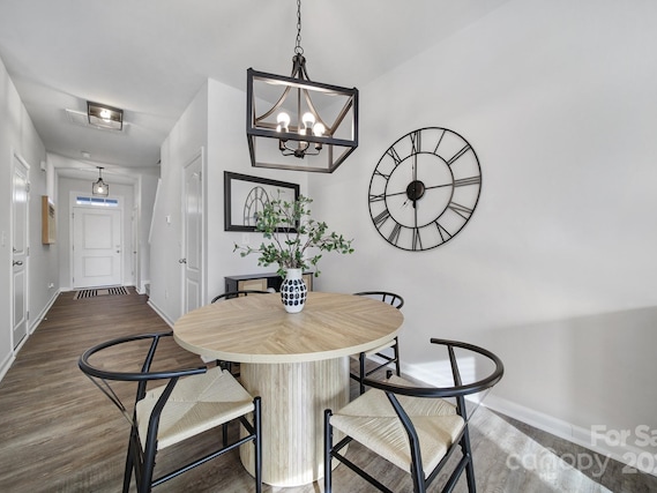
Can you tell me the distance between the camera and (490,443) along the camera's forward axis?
1.58m

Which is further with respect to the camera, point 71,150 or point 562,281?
point 71,150

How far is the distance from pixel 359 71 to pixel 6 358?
404 cm

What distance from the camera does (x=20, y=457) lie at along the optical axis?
61.2 inches

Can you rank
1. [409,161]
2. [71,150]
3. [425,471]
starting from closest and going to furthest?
1. [425,471]
2. [409,161]
3. [71,150]

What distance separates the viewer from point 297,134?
1359 mm

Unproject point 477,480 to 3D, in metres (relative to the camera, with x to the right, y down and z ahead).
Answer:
(0.73, 1.14, 1.34)

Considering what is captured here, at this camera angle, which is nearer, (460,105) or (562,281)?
(562,281)

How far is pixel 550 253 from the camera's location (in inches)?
64.8

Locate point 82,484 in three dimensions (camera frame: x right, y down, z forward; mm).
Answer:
(-1146, 1114, 1382)

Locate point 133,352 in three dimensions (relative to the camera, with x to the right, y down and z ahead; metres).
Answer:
(-1.94, 1.06, 2.93)

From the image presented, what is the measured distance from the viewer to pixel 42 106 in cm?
350

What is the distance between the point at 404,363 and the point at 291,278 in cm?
154

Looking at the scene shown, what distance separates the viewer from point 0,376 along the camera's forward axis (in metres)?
2.40

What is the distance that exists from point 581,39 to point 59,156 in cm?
746

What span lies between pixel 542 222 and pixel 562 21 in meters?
1.17

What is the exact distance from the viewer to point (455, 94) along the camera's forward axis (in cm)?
209

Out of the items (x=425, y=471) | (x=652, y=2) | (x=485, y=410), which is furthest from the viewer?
(x=485, y=410)

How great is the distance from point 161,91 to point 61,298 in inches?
201

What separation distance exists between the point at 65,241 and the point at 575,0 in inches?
356

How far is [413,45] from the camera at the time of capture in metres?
2.25

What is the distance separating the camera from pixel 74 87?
3074mm

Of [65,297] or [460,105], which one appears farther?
[65,297]
